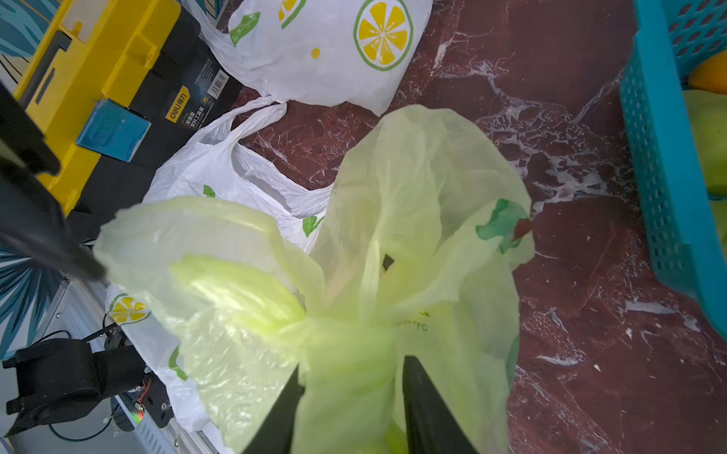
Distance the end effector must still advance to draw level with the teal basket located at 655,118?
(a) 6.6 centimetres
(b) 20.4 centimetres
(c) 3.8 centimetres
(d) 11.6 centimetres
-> d
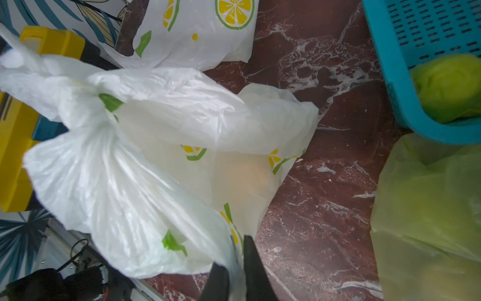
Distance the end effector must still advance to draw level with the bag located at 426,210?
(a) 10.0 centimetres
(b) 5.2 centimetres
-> b
